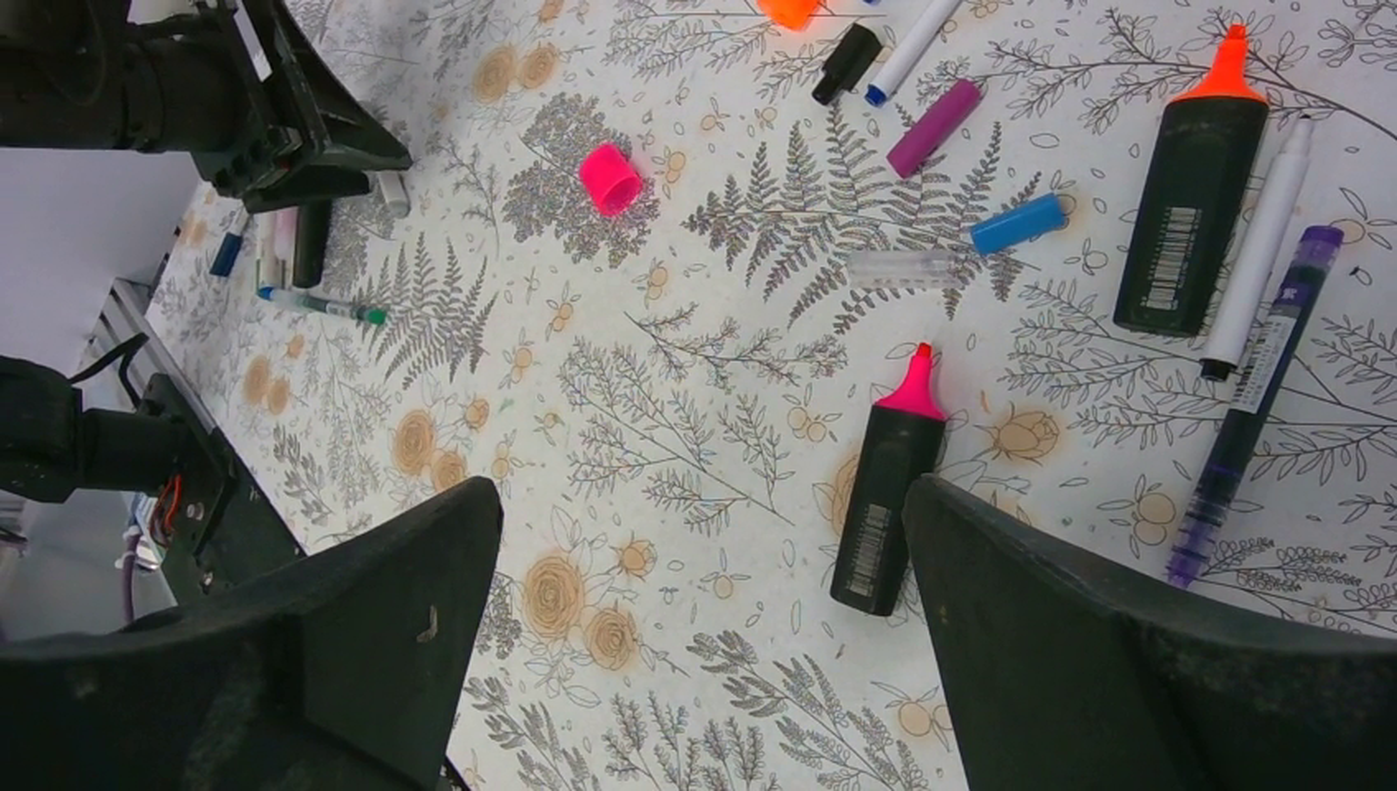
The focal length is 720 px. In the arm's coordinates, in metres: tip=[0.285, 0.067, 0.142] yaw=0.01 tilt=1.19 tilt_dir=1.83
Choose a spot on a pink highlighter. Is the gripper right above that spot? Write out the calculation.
Pink highlighter: at (905, 435)
Going straight down, the gripper lands at: (906, 526)
Gap right in the picture ≈ 0.007 m
Gap up in the picture ≈ 0.031 m
Picture right, in the arm's axes = (cos(yaw), sin(yaw)) = (cos(0.01), sin(0.01)) = (1.000, 0.010)
Picture up, in the arm's axes = (-sin(yaw), cos(yaw)) = (-0.010, 1.000)
Move = gap right × picture right + gap up × picture up = 0.007 × (1.000, 0.010) + 0.031 × (-0.010, 1.000) = (0.007, 0.031) m
New position = tip + move = (0.285, 0.067) + (0.007, 0.031) = (0.292, 0.098) m
Distance to move = √(0.007² + 0.031²) = 0.032 m
Lined up (within 0.02 m)? 0.032 ≥ 0.02, so no
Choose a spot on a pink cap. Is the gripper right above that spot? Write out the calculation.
Pink cap: at (608, 177)
Going straight down, the gripper lands at: (906, 526)
Gap right in the picture ≈ -0.133 m
Gap up in the picture ≈ 0.179 m
Picture right, in the arm's axes = (cos(yaw), sin(yaw)) = (cos(0.01), sin(0.01)) = (1.000, 0.010)
Picture up, in the arm's axes = (-sin(yaw), cos(yaw)) = (-0.010, 1.000)
Move = gap right × picture right + gap up × picture up = -0.133 × (1.000, 0.010) + 0.179 × (-0.010, 1.000) = (-0.135, 0.178) m
New position = tip + move = (0.285, 0.067) + (-0.135, 0.178) = (0.150, 0.245) m
Distance to move = √((-0.135)² + 0.178²) = 0.223 m
Lined up (within 0.02 m)? 0.223 ≥ 0.02, so no
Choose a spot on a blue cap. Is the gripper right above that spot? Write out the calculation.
Blue cap: at (1035, 218)
Going straight down, the gripper lands at: (906, 526)
Gap right in the picture ≈ 0.057 m
Gap up in the picture ≈ 0.104 m
Picture right, in the arm's axes = (cos(yaw), sin(yaw)) = (cos(0.01), sin(0.01)) = (1.000, 0.010)
Picture up, in the arm's axes = (-sin(yaw), cos(yaw)) = (-0.010, 1.000)
Move = gap right × picture right + gap up × picture up = 0.057 × (1.000, 0.010) + 0.104 × (-0.010, 1.000) = (0.056, 0.105) m
New position = tip + move = (0.285, 0.067) + (0.056, 0.105) = (0.341, 0.172) m
Distance to move = √(0.056² + 0.105²) = 0.119 m
Lined up (within 0.02 m)? 0.119 ≥ 0.02, so no
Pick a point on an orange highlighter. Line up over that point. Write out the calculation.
Orange highlighter: at (1214, 116)
Going straight down, the gripper lands at: (906, 526)
Gap right in the picture ≈ 0.111 m
Gap up in the picture ≈ 0.120 m
Picture right, in the arm's axes = (cos(yaw), sin(yaw)) = (cos(0.01), sin(0.01)) = (1.000, 0.010)
Picture up, in the arm's axes = (-sin(yaw), cos(yaw)) = (-0.010, 1.000)
Move = gap right × picture right + gap up × picture up = 0.111 × (1.000, 0.010) + 0.120 × (-0.010, 1.000) = (0.110, 0.121) m
New position = tip + move = (0.285, 0.067) + (0.110, 0.121) = (0.395, 0.188) m
Distance to move = √(0.110² + 0.121²) = 0.164 m
Lined up to begin with (within 0.02 m)? 0.164 ≥ 0.02, so no
